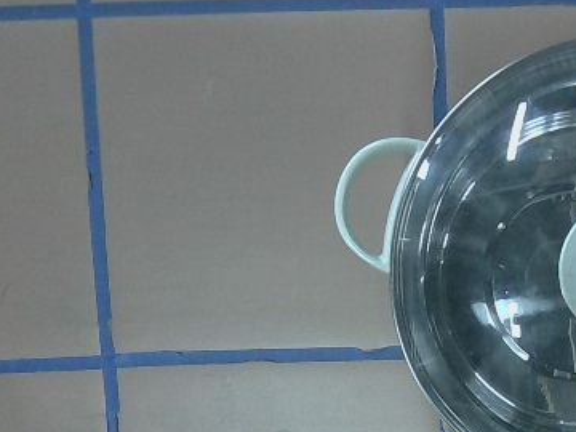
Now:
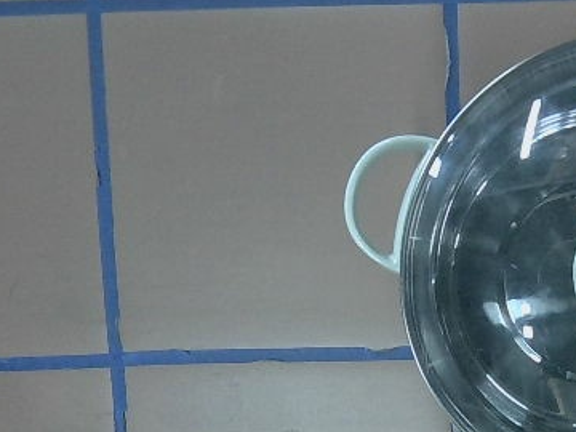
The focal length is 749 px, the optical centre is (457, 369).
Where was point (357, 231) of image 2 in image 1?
[347, 232]
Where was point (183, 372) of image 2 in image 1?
[175, 373]
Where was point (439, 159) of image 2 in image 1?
[427, 161]
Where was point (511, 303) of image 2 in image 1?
[499, 302]
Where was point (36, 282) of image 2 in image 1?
[27, 285]
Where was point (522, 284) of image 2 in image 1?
[509, 283]
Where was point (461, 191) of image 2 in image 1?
[449, 192]
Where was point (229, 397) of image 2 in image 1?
[221, 398]
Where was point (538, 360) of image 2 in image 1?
[526, 358]
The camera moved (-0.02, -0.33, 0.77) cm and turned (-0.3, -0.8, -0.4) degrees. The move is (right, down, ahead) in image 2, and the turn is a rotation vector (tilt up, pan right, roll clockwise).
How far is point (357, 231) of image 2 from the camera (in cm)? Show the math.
Match in image 1: (347, 232)
Lens distortion: small
Corrected for the turn = (347, 232) rotated by (0.3, 0.8, 0.4) degrees = (359, 227)
Shift in y = 227 - 231 = -4 px, too small to triangulate
Depth by eye ≈ 38.9 cm
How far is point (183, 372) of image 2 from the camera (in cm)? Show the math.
Match in image 1: (175, 373)
Lens distortion: small
Corrected for the turn = (175, 373) rotated by (0.3, 0.8, 0.4) degrees = (187, 367)
Shift in y = 367 - 372 = -5 px, too small to triangulate
Depth by eye ≈ 52.3 cm
